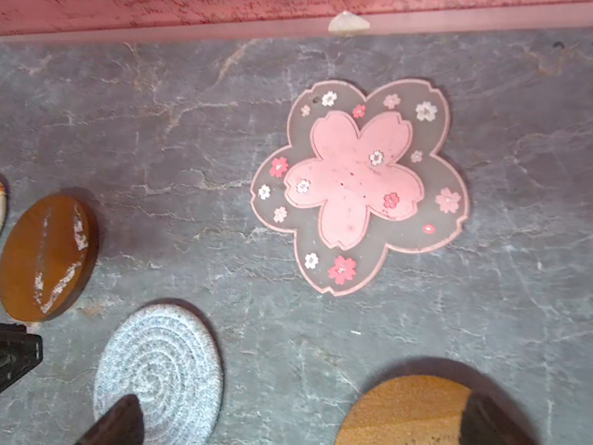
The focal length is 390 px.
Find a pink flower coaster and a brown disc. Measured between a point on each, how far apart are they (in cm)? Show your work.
Pink flower coaster: pixel (358, 186), depth ≈ 27.6 cm
Brown disc: pixel (46, 263), depth ≈ 34.8 cm
Offset in the image plane ≈ 27.4 cm
Depth offset = 34.8 - 27.6 = 7.2 cm
Distance = √(offset in the image plane² + depth offset²) = √(27.4² + 7.2²) = 28.3 cm
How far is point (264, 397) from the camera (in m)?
0.256
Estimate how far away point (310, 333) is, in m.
0.258
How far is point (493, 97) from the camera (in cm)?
26.2
